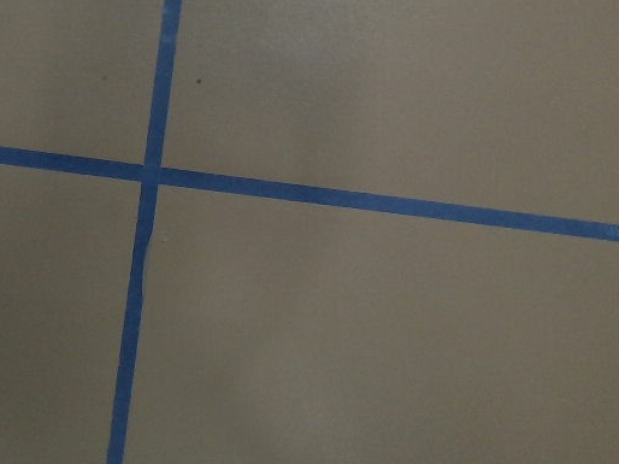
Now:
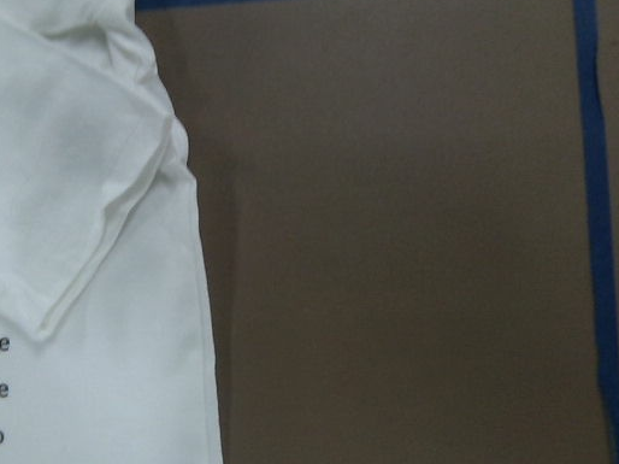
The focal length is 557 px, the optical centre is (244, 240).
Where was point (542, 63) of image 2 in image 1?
[107, 245]
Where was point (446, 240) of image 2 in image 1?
[14, 367]
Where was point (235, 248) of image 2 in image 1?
out of view
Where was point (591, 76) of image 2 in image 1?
[142, 262]
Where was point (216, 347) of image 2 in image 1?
out of view
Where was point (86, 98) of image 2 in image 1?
out of view
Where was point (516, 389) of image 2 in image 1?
out of view
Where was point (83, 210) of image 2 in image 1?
out of view
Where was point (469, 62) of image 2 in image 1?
[53, 234]
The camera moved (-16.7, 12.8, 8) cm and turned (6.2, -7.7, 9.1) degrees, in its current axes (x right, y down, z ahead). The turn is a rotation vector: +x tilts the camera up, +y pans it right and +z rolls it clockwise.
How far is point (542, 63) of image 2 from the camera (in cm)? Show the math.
Match in image 1: (107, 245)
Lens distortion: small
Corrected for the turn = (107, 245) rotated by (-6.2, 7.7, -9.1) degrees = (190, 320)
Shift in x = 190 − 542 = -352 px
Pixels from centre = 190 − 244 = -54 px
Depth = (focal length × move right − pixels from centre × move ahead) / shift = (557 × (-16.7) − (-54) × 8) / (-352) = (-9301.9 − (-432)) / (-352) = -8869.9 / (-352) = 25.2 cm
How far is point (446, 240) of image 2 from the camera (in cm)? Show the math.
Match in image 1: (14, 367)
Lens distortion: small
Corrected for the turn = (14, 367) rotated by (-6.2, 7.7, -9.1) degrees = (118, 454)
Shift in x = 118 − 446 = -328 px
Pixels from centre = 118 − 244 = -126 px
Depth = (focal length × move right − pixels from centre × move ahead) / shift = (557 × (-16.7) − (-126) × 8) / (-328) = (-9301.9 − (-1008)) / (-328) = -8293.9 / (-328) = 25.3 cm
